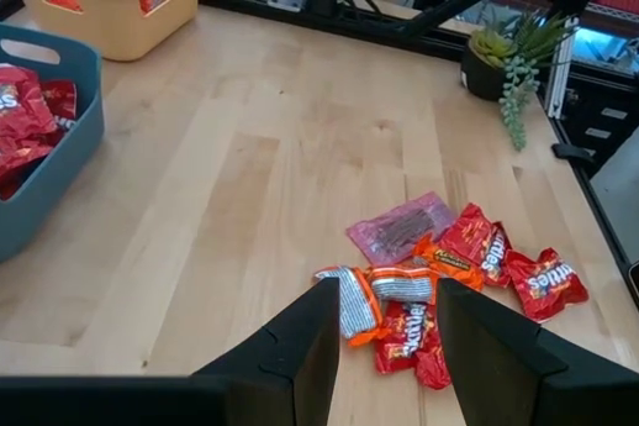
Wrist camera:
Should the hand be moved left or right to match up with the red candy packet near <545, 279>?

Right

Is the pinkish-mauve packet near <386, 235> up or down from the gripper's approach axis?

Down

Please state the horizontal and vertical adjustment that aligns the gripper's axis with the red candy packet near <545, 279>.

Right 0.159 m / down 0.113 m

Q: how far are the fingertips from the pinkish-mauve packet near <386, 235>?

About 0.269 m

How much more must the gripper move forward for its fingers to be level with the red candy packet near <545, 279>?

About 0.228 m

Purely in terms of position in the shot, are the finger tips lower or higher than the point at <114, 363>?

Higher

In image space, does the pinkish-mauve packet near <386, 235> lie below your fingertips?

No

